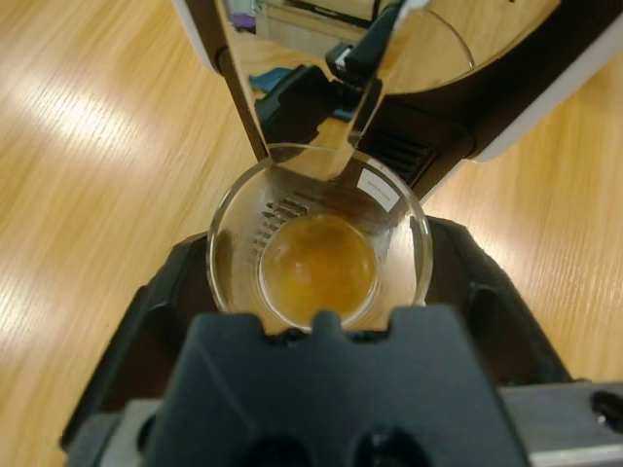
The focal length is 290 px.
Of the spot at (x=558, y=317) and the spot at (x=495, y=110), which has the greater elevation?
The spot at (x=495, y=110).
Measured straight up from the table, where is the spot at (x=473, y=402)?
Approximately 15 cm.
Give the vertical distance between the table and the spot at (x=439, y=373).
Approximately 15 cm.
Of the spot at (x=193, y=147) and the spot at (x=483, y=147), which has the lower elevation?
The spot at (x=193, y=147).
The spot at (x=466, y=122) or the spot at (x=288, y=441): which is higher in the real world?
The spot at (x=288, y=441).
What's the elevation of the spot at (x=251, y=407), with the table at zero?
Approximately 15 cm.
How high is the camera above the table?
Approximately 20 cm.
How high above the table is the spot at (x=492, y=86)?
Approximately 14 cm.
